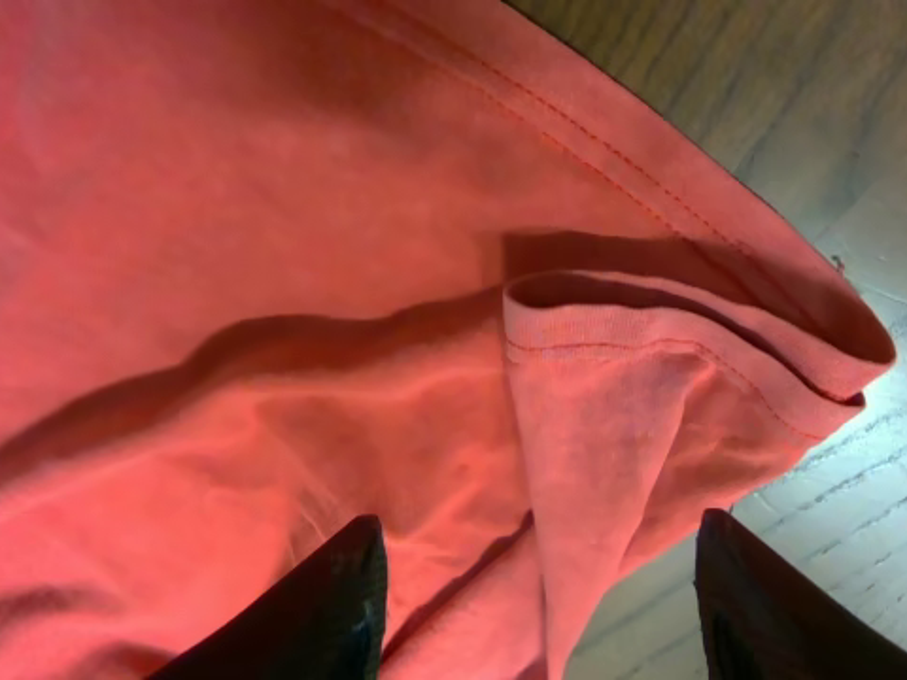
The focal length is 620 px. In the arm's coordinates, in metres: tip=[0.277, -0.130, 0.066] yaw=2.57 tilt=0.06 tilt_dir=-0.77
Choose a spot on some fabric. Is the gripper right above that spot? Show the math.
Fabric: at (359, 276)
Going straight down, the gripper lands at: (553, 367)
Gap right in the image ≈ -0.052 m
Gap up in the image ≈ 0.019 m
Image right, in the arm's axes = (cos(yaw), sin(yaw)) = (cos(2.57), sin(2.57)) = (-0.841, 0.541)
Image up, in the arm's axes = (-sin(yaw), cos(yaw)) = (-0.541, -0.841)
Move = gap right × image right + gap up × image up = -0.052 × (-0.841, 0.541) + 0.019 × (-0.541, -0.841) = (0.033, -0.044) m
Target = tip + move = (0.277, -0.130) + (0.033, -0.044) = (0.310, -0.174) m
Length of the move = √(0.033² + (-0.044)²) = 0.055 m
Lined up (within 0.02 m)? 0.055 ≥ 0.02, so no
